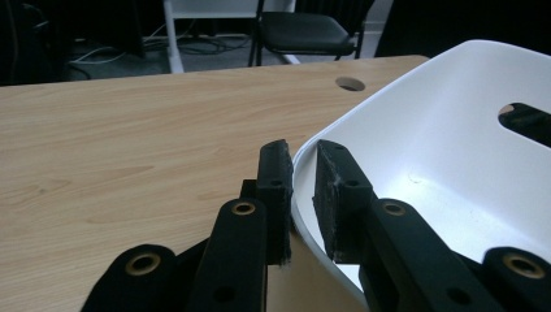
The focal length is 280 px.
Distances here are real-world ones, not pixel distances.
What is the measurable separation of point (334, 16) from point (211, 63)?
810 millimetres

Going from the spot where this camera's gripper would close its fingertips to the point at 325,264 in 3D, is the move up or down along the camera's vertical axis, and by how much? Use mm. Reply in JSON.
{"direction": "down", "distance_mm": 22}

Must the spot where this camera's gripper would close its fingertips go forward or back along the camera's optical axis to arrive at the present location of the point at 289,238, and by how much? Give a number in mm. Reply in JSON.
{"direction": "back", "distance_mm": 32}

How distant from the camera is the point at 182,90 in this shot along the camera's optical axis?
0.400 meters

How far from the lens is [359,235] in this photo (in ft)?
0.259

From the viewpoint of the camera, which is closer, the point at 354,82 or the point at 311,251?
the point at 311,251

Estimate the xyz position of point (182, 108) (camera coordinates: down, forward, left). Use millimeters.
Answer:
(-62, 366, 121)

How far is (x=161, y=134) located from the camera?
324mm

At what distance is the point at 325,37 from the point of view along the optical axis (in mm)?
1114

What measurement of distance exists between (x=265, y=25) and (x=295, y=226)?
1180 millimetres

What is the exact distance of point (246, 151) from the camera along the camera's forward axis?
318 millimetres

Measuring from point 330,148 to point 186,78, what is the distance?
378mm

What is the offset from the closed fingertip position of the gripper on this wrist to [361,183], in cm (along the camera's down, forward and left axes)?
(0.0, -3.7, -1.4)

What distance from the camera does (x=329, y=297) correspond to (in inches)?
3.08

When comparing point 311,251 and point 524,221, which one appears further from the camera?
point 524,221

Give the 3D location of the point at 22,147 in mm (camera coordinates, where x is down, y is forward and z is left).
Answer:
(-9, 287, 259)

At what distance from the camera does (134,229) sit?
23.1 centimetres

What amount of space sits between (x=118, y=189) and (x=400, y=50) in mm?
1396

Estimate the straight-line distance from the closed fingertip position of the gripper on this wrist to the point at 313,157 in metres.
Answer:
0.022

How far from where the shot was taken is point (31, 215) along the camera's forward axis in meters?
0.231

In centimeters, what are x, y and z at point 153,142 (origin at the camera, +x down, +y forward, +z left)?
(-1.6, 31.3, 13.5)

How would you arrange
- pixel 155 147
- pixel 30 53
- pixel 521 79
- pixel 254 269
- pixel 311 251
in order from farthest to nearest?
pixel 30 53 > pixel 155 147 > pixel 521 79 > pixel 311 251 > pixel 254 269

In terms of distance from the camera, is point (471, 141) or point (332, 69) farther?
point (332, 69)

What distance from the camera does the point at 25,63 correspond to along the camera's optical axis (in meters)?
1.111

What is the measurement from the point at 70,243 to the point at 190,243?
91mm

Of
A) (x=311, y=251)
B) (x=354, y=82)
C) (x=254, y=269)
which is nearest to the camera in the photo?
(x=254, y=269)

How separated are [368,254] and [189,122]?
1.020 feet
